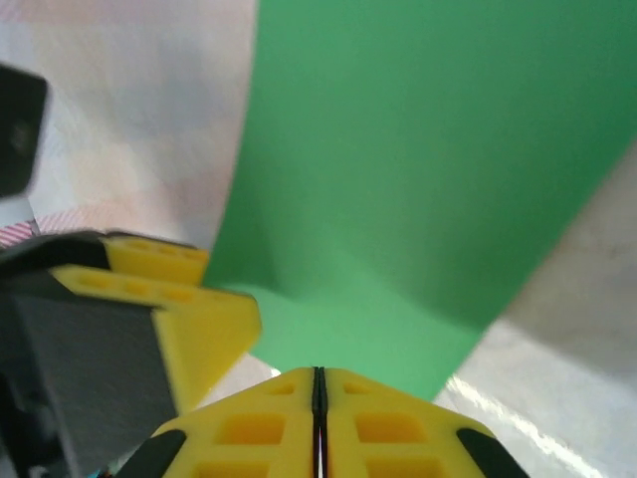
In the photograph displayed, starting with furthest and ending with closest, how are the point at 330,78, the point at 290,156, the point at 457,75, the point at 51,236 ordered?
the point at 51,236, the point at 290,156, the point at 330,78, the point at 457,75

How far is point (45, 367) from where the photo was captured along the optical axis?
0.342 ft

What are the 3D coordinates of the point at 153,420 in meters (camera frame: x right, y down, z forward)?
(-0.047, 0.053, 0.114)

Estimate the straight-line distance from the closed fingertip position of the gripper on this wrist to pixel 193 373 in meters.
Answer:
0.044

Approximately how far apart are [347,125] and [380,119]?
11 mm

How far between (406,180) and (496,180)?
2.3 cm

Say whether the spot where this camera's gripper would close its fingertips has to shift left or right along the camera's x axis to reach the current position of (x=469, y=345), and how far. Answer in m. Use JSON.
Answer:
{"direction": "right", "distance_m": 0.041}

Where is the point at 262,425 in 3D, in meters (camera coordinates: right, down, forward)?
(-0.009, 0.034, 0.072)

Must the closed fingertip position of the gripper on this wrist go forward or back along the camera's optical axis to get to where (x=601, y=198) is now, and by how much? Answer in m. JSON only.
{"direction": "back", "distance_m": 0.019}

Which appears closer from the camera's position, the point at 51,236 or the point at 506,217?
the point at 506,217

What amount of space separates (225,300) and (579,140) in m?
0.103

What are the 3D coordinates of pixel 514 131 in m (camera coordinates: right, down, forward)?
(0.041, -0.022, 0.080)

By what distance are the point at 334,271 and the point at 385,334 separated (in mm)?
26

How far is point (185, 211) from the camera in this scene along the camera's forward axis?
0.653 ft

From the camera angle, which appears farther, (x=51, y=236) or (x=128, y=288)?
(x=51, y=236)

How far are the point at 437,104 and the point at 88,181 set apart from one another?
11.51 inches

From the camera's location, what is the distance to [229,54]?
13.3 centimetres

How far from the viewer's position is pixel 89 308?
10.3 cm

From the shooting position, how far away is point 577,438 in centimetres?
9.4

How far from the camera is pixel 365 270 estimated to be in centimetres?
12.3

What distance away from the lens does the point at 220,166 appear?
16.1cm

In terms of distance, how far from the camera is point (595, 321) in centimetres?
8.2

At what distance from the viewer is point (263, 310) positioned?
0.546 feet

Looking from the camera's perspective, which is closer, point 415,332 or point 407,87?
point 407,87

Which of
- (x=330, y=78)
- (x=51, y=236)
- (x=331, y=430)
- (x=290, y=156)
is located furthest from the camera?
(x=51, y=236)

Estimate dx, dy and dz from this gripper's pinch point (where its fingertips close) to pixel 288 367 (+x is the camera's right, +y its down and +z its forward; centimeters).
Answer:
(-1.3, 2.4, 8.7)

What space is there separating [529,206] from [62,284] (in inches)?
4.80
